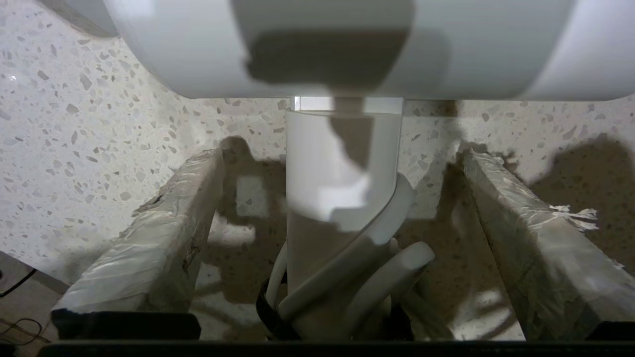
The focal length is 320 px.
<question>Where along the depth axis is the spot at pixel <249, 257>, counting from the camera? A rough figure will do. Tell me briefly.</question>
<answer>Roughly 16 cm from the viewpoint.</answer>
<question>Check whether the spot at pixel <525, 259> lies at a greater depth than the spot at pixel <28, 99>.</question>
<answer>No</answer>
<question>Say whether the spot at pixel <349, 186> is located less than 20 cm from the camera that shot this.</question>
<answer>Yes</answer>
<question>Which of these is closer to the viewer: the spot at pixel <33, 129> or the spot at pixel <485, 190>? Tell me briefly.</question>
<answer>Should be the spot at pixel <485, 190>.</answer>
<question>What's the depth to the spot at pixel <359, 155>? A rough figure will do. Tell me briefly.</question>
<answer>About 9 cm from the camera.</answer>
